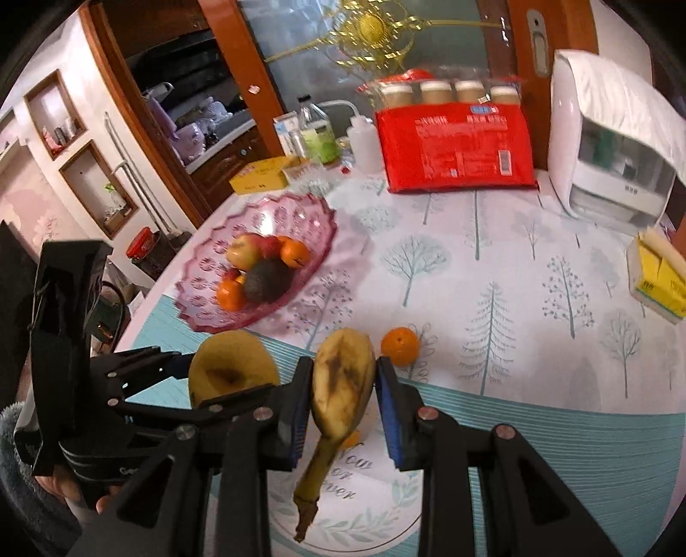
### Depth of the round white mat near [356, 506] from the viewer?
In this image, the depth of the round white mat near [356, 506] is roughly 19.3 cm.

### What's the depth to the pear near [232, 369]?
Seen from the camera, the pear near [232, 369] lies at a depth of 15.4 cm.

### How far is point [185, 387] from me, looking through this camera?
Along the camera's viewing axis, point [185, 387] is 32.4 cm out.

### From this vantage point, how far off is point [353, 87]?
The distance between the lens and point [353, 87] is 49.6 cm.

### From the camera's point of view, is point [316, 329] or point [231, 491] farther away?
In terms of distance to the camera, between point [231, 491] and point [316, 329] the larger belongs to point [316, 329].

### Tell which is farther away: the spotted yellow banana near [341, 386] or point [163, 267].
As for the spotted yellow banana near [341, 386] and point [163, 267], the farther away is point [163, 267].

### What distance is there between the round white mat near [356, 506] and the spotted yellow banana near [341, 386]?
A string stretched from the round white mat near [356, 506] to the spotted yellow banana near [341, 386] would measure 19.4 cm.

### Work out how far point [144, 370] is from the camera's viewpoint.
The depth of point [144, 370] is 14.0 cm.

